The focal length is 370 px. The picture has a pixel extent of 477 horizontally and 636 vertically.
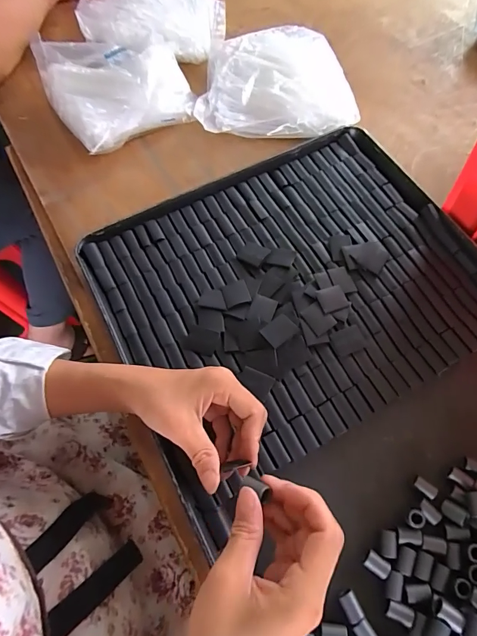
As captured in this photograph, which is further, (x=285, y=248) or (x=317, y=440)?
(x=285, y=248)

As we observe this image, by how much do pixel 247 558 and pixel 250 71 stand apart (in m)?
0.58

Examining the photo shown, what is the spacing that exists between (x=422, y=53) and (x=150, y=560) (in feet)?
2.65

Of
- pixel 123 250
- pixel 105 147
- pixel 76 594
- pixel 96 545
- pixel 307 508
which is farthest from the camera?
pixel 105 147

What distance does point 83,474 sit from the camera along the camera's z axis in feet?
1.41

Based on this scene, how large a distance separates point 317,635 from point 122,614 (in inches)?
7.26

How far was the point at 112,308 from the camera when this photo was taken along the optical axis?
409 millimetres

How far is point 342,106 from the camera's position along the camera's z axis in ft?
1.67

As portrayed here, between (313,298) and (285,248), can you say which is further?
(285,248)

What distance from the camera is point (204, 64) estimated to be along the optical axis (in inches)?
24.05

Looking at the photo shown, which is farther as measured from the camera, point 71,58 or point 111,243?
point 71,58

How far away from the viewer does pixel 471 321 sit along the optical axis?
1.211 feet

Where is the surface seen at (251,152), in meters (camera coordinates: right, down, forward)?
(0.020, -0.221, 0.519)

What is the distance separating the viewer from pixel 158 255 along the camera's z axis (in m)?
0.44

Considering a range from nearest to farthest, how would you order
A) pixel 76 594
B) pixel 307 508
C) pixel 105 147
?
pixel 307 508 < pixel 76 594 < pixel 105 147

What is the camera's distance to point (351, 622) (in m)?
0.27

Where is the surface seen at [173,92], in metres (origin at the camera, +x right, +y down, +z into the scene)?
(-0.086, -0.305, 0.535)

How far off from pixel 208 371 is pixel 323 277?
171 mm

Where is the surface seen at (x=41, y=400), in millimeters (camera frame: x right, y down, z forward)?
(-172, 75, 339)

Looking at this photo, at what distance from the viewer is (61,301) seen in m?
1.00

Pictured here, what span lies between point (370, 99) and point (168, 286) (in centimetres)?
41.4

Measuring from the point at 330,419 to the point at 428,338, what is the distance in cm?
13.2

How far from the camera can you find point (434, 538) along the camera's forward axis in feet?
0.96
